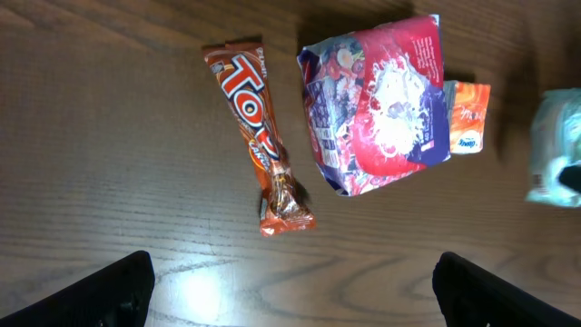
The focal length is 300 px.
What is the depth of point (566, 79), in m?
0.384
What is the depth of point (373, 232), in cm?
33.4
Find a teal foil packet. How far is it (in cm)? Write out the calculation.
Position in the image: (556, 130)
Endpoints: (553, 90), (553, 204)
Size in pixels = 204 - 90 = 114 px
True size: about 11.7 cm
Distance = focal length * true size / size in pixels = 300 * 11.7 / 114 = 30.8 cm
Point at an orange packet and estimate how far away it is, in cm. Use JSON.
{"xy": [234, 60], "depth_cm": 23.4}
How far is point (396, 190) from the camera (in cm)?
33.2
